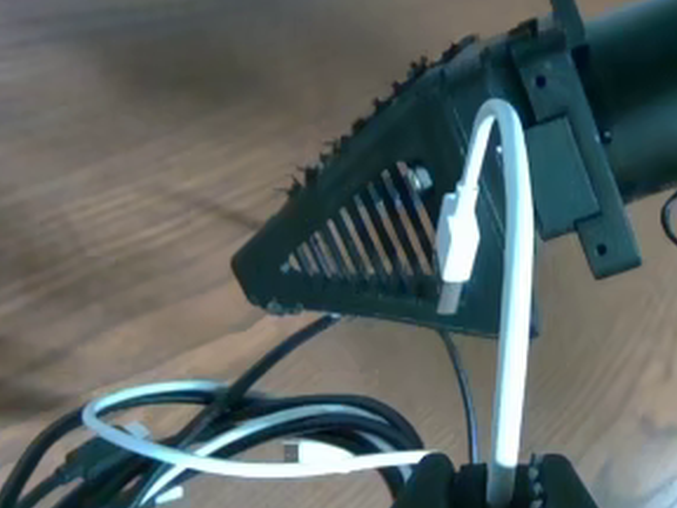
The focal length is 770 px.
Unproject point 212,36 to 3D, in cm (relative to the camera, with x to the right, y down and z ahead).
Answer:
(-7.1, -12.8, 46.9)

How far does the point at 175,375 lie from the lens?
1.272ft

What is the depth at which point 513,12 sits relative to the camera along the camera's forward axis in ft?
2.066

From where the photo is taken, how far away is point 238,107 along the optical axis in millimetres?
460

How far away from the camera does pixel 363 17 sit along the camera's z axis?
536 mm

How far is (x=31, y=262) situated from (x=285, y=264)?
20.8cm

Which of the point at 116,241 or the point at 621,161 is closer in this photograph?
the point at 621,161

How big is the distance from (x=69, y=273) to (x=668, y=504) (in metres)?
0.413

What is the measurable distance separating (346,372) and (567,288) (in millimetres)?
197

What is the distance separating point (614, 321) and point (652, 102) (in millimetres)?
396

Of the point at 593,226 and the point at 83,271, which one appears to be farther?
the point at 83,271

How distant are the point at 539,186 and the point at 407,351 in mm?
284

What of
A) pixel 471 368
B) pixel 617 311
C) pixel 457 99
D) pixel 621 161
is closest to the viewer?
pixel 457 99

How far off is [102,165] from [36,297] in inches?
2.95

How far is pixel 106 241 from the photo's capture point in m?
0.396

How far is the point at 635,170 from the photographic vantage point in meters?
0.197

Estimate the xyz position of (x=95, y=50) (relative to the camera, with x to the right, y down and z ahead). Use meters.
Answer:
(-0.124, -0.107, 0.429)

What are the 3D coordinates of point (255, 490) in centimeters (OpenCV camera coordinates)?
(-3.7, 11.3, 38.5)

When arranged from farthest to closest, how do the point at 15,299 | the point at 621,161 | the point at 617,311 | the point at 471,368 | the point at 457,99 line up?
the point at 617,311 → the point at 471,368 → the point at 15,299 → the point at 621,161 → the point at 457,99

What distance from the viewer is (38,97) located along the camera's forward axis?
40.6cm

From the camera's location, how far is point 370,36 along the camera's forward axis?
0.533 metres

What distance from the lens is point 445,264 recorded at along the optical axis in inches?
7.05

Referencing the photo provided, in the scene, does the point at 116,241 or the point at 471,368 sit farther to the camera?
the point at 471,368
